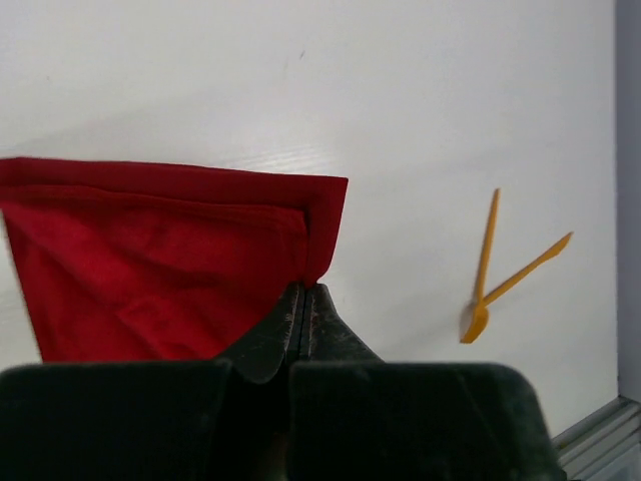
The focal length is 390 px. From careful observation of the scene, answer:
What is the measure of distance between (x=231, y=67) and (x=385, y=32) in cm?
15.0

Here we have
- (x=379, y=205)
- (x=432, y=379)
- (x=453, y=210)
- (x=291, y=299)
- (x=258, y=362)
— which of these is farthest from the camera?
(x=453, y=210)

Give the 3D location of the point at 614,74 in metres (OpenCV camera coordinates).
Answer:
(0.389, -0.229, 0.518)

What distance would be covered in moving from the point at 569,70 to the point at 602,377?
44.3 cm

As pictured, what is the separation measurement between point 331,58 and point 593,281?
0.479 metres

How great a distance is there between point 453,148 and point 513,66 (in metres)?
0.128

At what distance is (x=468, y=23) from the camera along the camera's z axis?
398 mm

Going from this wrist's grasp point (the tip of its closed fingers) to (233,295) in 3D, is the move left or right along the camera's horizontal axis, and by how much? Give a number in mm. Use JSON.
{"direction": "left", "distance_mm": 57}

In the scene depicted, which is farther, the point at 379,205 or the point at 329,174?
the point at 379,205

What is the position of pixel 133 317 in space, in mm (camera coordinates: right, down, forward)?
(-131, 49, 268)

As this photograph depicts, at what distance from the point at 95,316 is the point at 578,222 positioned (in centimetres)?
56.0

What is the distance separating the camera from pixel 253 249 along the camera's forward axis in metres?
0.270

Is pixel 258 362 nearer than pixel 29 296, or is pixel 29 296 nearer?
pixel 258 362

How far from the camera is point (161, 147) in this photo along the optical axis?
28.4 centimetres

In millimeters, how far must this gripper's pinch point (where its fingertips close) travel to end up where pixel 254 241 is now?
128

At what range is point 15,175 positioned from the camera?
24.5 centimetres

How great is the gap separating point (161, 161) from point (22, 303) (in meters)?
0.131

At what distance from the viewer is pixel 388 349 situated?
0.398 meters

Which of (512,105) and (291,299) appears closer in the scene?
(291,299)

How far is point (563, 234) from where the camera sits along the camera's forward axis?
1.656ft

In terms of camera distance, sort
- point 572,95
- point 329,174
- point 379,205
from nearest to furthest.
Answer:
point 329,174, point 379,205, point 572,95

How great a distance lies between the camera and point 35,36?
0.245 meters

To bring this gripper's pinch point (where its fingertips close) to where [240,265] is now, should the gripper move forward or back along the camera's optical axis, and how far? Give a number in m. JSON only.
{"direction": "forward", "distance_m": 0.123}

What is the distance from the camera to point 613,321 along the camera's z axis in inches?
22.87

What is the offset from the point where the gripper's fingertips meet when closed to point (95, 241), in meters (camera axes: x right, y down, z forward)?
(-0.146, -0.020, 0.110)

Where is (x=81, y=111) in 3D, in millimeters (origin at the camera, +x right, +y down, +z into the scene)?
(-162, -90, 260)

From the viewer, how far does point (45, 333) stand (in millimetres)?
259
